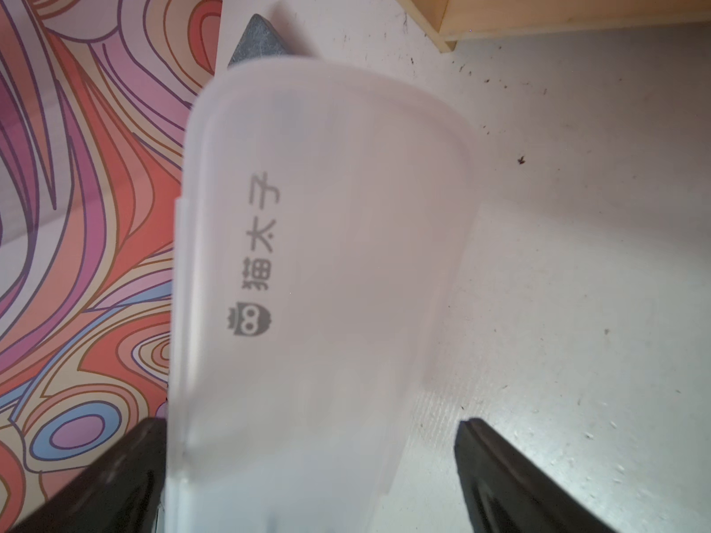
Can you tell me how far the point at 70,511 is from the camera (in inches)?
2.08

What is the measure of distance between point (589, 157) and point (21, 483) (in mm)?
768

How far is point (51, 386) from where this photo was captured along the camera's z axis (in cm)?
39.2

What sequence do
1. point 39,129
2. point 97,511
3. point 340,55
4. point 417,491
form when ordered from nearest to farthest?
point 97,511 → point 417,491 → point 340,55 → point 39,129

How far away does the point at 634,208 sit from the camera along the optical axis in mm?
163

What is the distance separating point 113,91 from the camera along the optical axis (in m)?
0.353

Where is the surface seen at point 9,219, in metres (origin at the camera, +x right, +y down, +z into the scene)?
(-0.423, -0.054, 0.312)

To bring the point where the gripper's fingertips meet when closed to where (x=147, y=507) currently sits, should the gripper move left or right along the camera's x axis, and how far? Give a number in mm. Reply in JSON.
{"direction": "left", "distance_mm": 46}

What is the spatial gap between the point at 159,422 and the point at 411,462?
207mm

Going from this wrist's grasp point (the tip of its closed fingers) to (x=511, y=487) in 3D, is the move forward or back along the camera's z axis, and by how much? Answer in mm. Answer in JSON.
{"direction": "back", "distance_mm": 17}

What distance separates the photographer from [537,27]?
0.164 m

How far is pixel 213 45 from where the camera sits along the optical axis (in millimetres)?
438

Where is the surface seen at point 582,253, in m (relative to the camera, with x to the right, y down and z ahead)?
(0.117, -0.006, 0.174)

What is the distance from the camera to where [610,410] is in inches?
6.66

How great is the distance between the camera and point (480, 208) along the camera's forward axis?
203 mm

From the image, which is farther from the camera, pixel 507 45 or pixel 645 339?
pixel 507 45

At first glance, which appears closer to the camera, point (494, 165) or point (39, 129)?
point (494, 165)

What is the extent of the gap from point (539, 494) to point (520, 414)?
139mm

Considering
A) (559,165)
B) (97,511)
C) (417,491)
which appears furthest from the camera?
(417,491)

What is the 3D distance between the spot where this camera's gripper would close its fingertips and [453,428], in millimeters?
154

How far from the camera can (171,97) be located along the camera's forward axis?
1.339 ft

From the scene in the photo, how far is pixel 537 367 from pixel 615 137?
11.8 centimetres

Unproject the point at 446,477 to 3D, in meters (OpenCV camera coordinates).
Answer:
(0.062, 0.139, 0.220)

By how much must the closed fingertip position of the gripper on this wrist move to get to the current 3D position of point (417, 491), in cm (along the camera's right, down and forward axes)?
(5.7, 10.8, 13.8)

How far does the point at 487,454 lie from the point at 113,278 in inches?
20.73

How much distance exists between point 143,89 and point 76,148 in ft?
0.379

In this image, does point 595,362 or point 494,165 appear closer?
point 595,362
